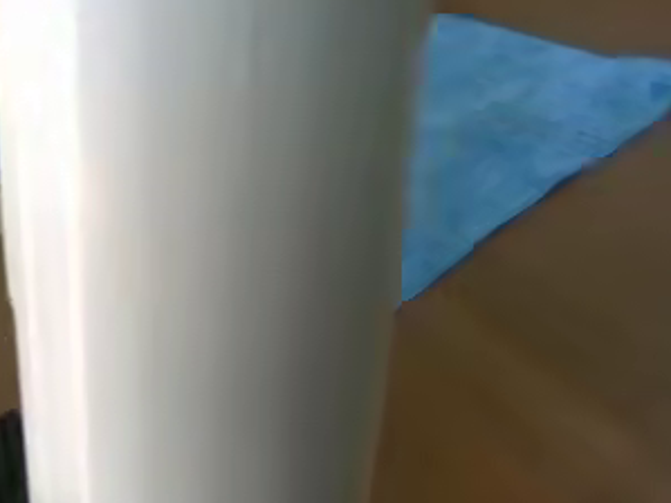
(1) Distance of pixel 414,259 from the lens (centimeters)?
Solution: 54.8
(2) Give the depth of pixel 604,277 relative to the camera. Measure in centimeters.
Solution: 48.0
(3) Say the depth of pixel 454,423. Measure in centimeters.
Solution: 44.0
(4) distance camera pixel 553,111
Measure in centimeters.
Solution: 61.1
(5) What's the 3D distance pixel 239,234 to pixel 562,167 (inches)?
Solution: 21.3
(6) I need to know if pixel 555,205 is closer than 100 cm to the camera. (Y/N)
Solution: Y
